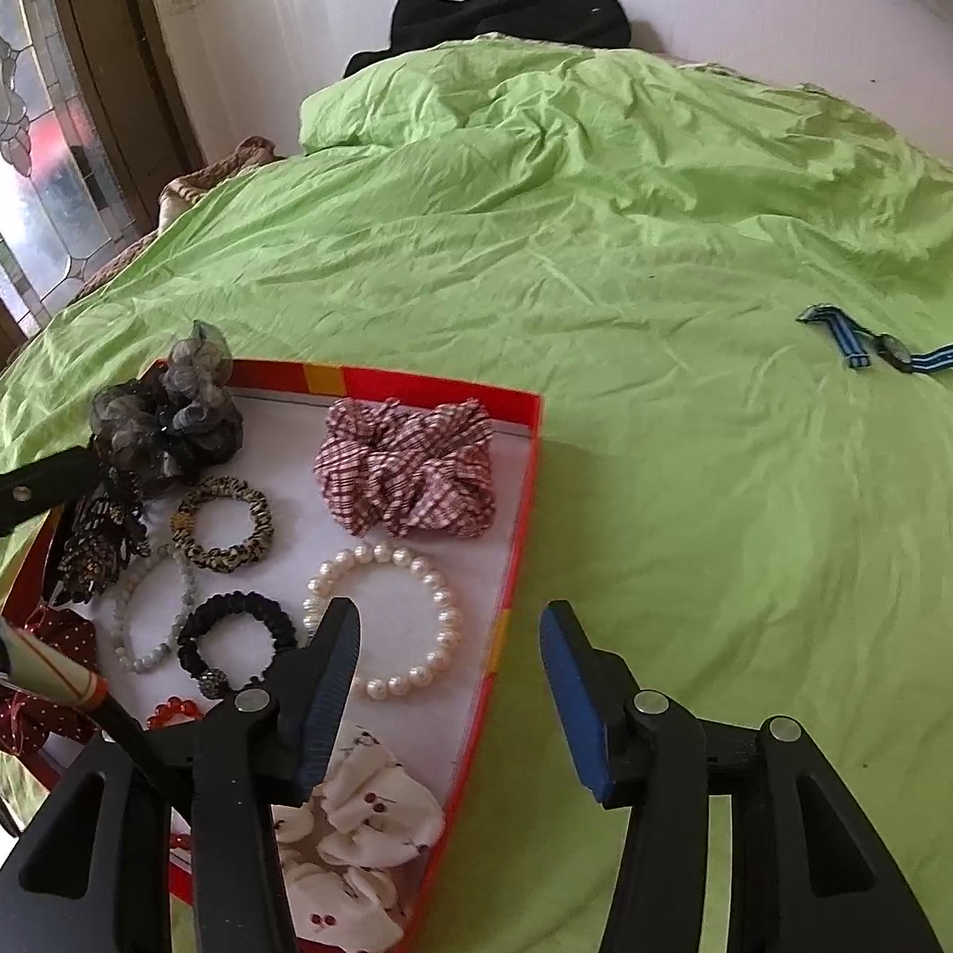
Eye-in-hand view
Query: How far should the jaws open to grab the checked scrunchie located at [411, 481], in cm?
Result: About 8.1 cm.
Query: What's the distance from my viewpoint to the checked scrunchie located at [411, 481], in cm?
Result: Around 20.1 cm.
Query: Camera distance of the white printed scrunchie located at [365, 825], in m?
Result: Roughly 0.124 m from the viewpoint.
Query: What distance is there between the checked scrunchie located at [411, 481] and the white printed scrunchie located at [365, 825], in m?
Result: 0.137 m or so.
